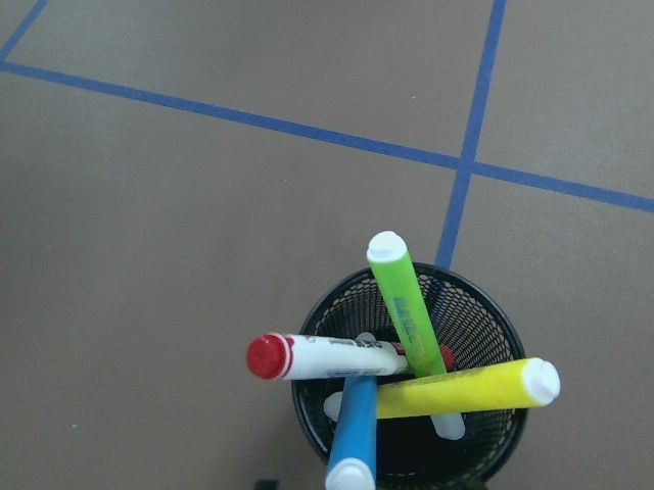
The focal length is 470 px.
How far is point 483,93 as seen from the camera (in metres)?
0.351

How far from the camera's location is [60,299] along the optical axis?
30.8 centimetres

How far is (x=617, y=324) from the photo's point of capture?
0.276 m

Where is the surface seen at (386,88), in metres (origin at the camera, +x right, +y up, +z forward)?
(0.045, 0.118, 0.360)

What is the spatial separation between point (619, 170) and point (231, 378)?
0.287 m

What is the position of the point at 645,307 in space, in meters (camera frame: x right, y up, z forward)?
(0.189, -0.038, 0.279)

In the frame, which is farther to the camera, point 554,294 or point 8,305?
point 8,305

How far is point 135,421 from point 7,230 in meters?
0.171

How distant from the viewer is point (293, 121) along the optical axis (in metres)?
0.353

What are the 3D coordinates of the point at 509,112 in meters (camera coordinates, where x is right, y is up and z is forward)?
(0.132, 0.095, 0.342)

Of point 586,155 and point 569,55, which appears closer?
point 586,155

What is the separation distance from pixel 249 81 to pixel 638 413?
34.0 centimetres

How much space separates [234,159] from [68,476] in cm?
22.2

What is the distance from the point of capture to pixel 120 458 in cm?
26.6

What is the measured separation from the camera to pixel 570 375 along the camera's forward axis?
267 mm

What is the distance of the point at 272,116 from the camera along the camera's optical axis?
0.357 metres

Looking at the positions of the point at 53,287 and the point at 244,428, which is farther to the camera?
the point at 53,287

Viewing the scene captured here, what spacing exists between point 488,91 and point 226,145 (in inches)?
7.86

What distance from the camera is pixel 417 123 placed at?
34.4cm

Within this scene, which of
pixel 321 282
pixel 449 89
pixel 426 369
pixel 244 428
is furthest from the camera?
pixel 449 89

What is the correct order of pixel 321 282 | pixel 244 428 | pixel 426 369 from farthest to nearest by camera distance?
pixel 321 282 → pixel 244 428 → pixel 426 369

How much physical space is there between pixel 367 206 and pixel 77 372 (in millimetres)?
210

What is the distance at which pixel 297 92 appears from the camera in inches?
14.35
